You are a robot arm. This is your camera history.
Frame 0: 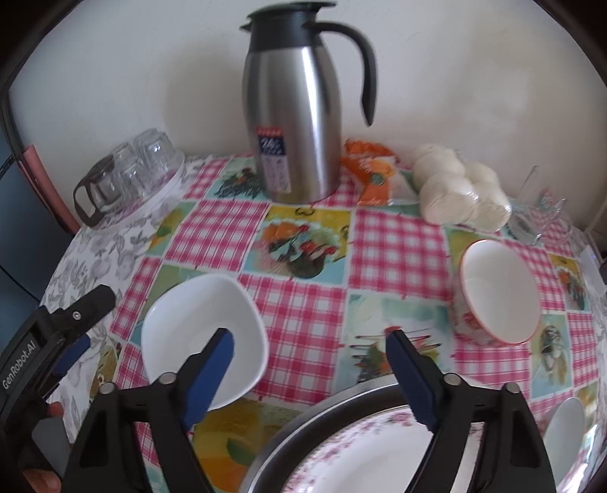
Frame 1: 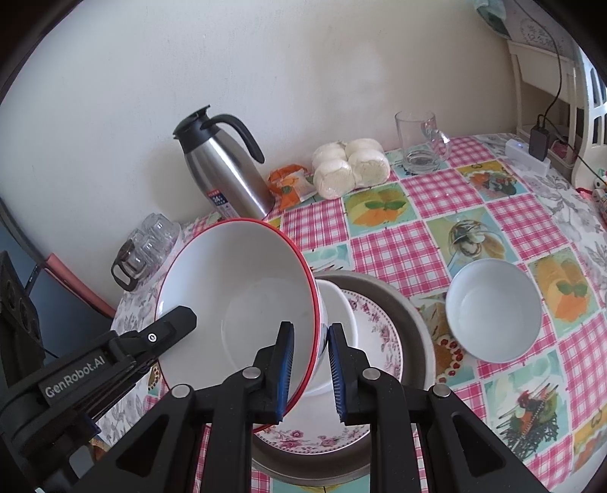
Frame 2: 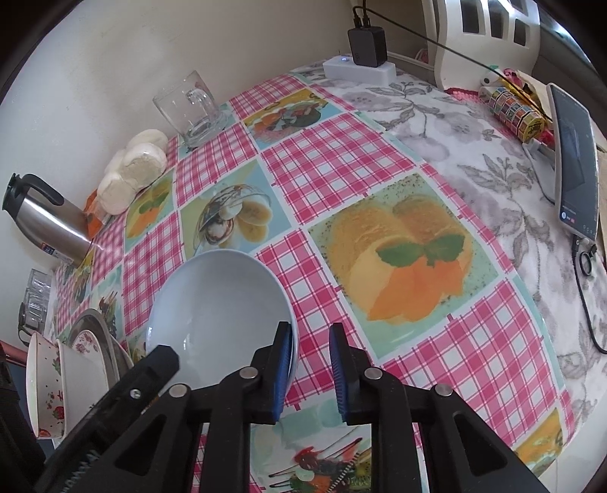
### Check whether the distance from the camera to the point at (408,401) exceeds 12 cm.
no

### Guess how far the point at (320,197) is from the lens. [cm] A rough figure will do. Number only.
20

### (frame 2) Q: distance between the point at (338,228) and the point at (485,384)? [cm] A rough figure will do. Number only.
17

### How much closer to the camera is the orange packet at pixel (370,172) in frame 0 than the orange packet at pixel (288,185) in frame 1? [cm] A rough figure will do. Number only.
17

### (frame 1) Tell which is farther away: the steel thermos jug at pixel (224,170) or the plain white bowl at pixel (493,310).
steel thermos jug

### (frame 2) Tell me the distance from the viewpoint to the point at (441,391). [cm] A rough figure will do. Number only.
6

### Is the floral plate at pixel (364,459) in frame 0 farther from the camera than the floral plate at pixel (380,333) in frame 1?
no

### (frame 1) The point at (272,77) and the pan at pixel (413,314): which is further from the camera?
point at (272,77)

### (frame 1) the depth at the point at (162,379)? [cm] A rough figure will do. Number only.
34

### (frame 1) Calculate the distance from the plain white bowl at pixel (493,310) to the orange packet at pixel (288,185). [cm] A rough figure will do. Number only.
42

